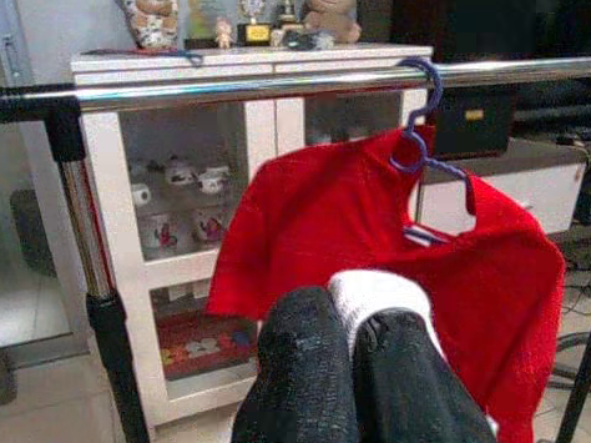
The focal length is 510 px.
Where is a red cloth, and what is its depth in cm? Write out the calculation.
Pixel: (323, 210)
Edge pixels: (245, 195), (555, 335)
Apparent span = √((555 − 245)² + (335 − 195)²) = 340 px
Physical span ≈ 35.0 cm
Depth = focal length × physical span / apparent span = 510 × 35.0 / 340 = 52.5 cm
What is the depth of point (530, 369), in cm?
48.6
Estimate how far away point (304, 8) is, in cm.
114.6
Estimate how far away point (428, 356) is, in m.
0.070
